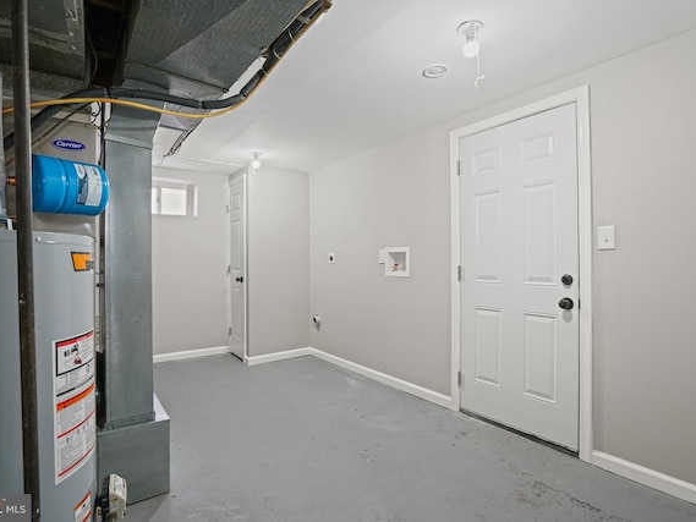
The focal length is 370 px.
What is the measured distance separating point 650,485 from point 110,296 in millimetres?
2834

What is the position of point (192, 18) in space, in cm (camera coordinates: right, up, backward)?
(-50, 77, -118)

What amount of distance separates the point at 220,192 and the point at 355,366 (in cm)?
271

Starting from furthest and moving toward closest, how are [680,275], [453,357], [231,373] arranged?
[231,373] → [453,357] → [680,275]

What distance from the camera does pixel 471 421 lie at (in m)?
2.75

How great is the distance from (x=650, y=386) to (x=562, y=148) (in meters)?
1.40

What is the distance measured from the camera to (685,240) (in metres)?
1.88

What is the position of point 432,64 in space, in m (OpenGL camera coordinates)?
(0.47, 1.11, -2.13)

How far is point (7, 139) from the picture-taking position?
56.4 inches

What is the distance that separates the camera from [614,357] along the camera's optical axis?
83.2 inches

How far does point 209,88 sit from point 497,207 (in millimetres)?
1977

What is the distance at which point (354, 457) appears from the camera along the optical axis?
2244mm

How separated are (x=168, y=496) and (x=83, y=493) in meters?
1.04

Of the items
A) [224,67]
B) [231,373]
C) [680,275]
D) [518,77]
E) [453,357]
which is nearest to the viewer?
[224,67]

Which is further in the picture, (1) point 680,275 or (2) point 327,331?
(2) point 327,331

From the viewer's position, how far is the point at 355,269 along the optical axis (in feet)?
13.1

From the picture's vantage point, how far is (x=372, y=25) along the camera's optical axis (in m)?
1.77

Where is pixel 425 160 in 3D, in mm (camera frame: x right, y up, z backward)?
(651, 853, -3202)

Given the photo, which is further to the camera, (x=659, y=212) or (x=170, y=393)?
(x=170, y=393)

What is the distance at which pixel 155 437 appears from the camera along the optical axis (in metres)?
1.79

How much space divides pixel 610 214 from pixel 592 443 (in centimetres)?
130

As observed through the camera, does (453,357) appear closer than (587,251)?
No

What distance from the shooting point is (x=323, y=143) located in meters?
3.55
